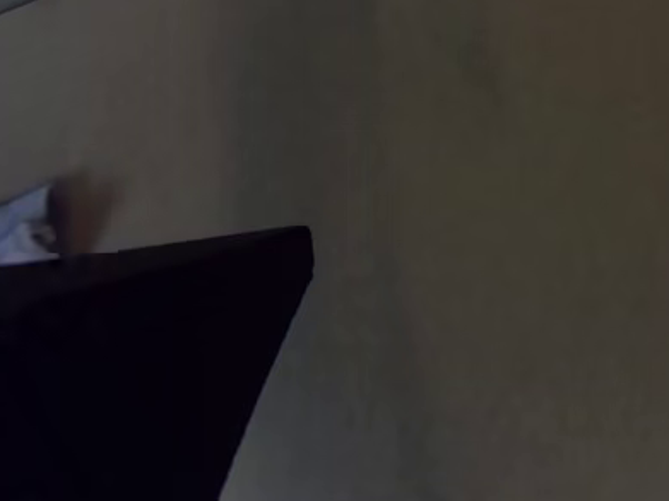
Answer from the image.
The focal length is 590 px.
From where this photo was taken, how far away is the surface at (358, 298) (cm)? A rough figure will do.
Approximately 32 centimeters.

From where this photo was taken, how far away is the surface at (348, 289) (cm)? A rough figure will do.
Approximately 32 centimeters.

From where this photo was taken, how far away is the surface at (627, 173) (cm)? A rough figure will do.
Approximately 28 centimeters.

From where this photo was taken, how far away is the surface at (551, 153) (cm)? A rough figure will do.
Approximately 30 centimeters.

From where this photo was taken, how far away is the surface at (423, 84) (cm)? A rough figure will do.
Approximately 33 centimeters.

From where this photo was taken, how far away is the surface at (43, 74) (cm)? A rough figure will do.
Approximately 43 centimeters.

